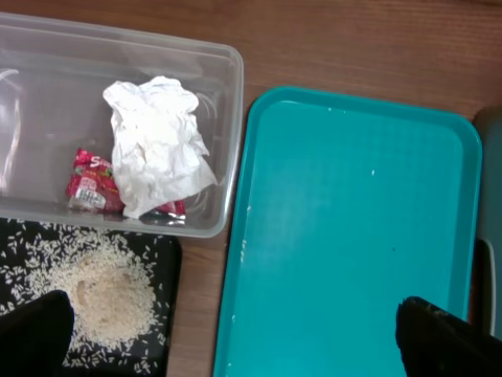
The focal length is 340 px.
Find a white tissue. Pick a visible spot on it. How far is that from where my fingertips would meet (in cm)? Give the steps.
Where the fingertips would meet: pixel (233, 310), depth ~ 9.5 cm
White tissue: pixel (162, 173), depth ~ 37.6 cm
Forward = object depth - fingertip depth = 37.6 - 9.5 = 28.1 cm
Right of the fingertips ~ -8.1 cm
Down from the fingertips ~ -5.2 cm
Straight-line distance = sqrt(forward**2 + right**2 + down**2) = sqrt(28.1**2 + (-8.1)**2 + (-5.2)**2) = 29.7 cm
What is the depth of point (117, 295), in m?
0.400
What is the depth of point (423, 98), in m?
0.446
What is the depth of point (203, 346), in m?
0.407
